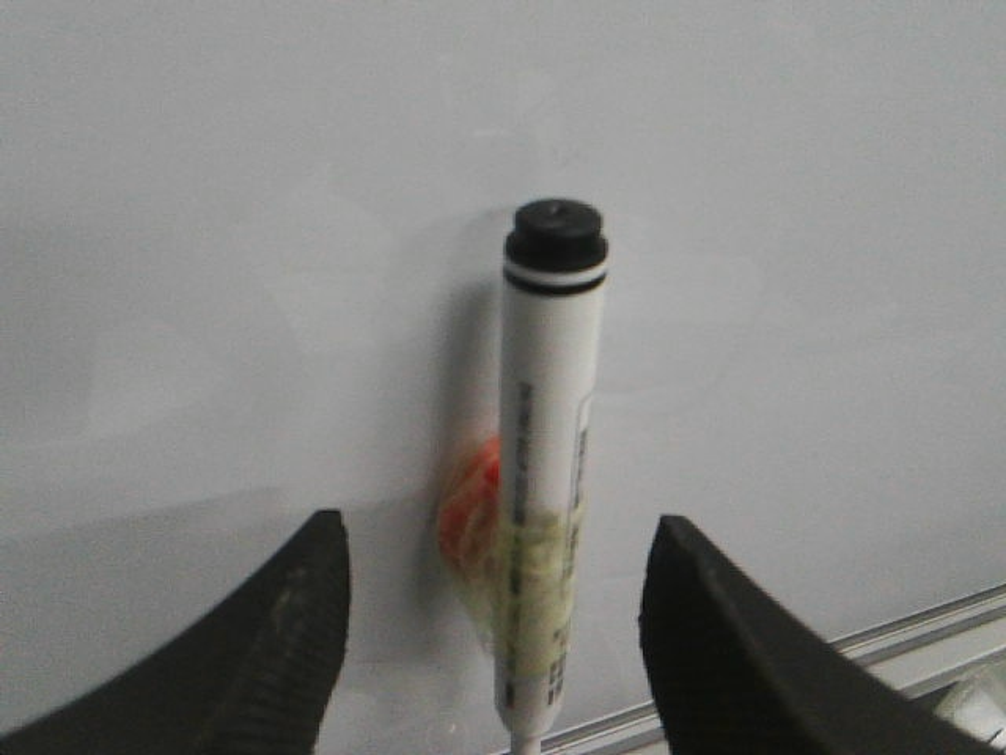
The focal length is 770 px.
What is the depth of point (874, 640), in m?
0.290
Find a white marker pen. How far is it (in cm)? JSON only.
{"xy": [557, 247], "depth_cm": 11.6}
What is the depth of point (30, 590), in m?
0.129
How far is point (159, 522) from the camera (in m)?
0.131
